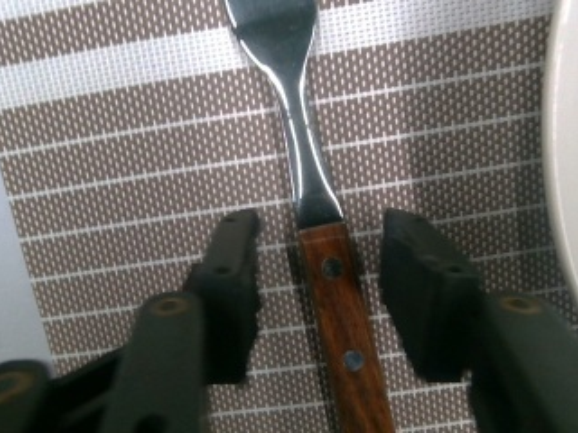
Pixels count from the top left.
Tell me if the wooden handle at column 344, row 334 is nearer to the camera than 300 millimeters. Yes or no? Yes.
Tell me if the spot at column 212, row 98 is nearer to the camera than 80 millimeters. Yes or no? No.
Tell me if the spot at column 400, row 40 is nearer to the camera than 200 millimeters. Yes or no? Yes.
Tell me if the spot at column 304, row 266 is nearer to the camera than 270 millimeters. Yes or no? Yes.
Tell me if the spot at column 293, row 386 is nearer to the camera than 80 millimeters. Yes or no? No.
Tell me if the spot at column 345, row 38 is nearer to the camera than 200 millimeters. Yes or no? Yes.
